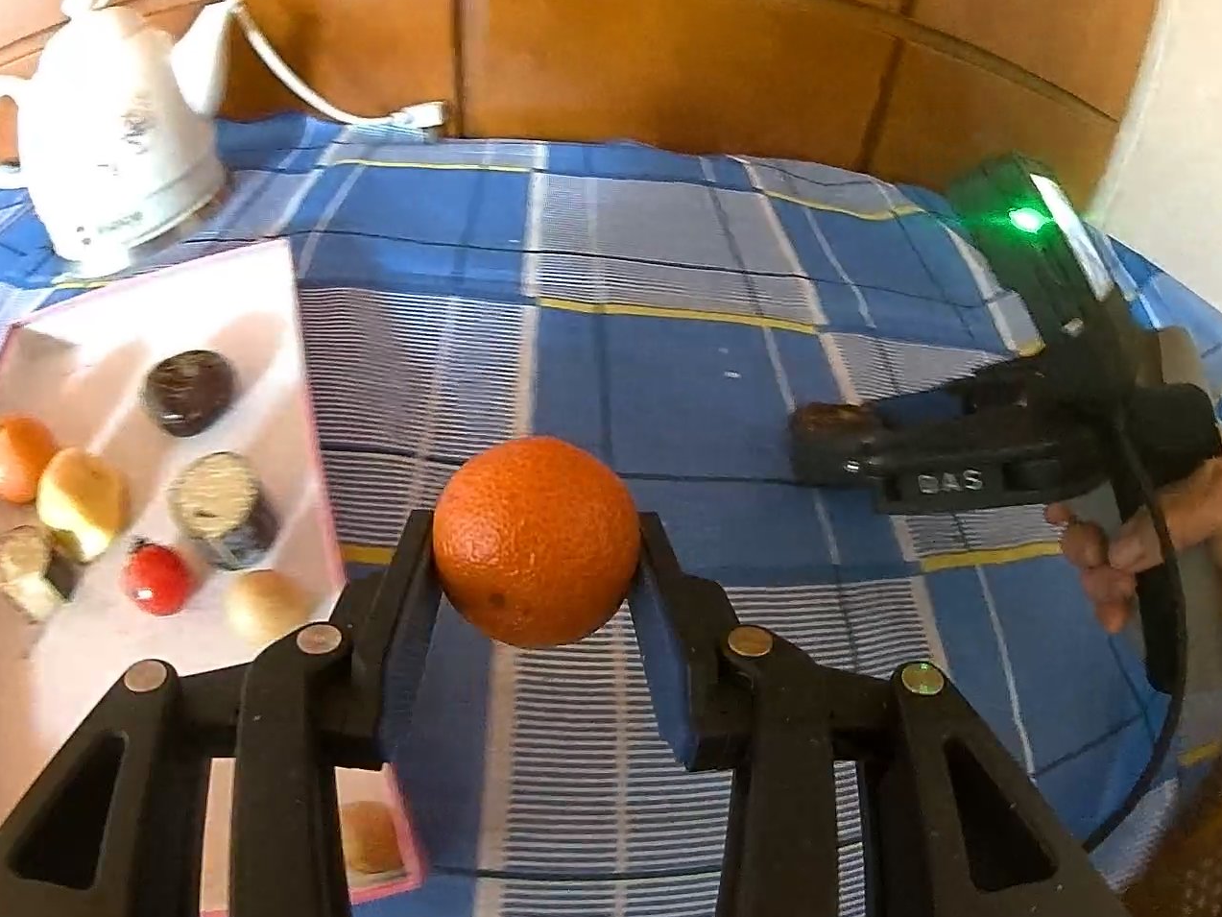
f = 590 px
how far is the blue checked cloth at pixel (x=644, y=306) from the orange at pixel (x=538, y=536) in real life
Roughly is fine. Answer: 24 cm.
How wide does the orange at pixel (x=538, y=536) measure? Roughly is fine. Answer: 4 cm.
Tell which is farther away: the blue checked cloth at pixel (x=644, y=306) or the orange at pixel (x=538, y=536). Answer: The blue checked cloth.
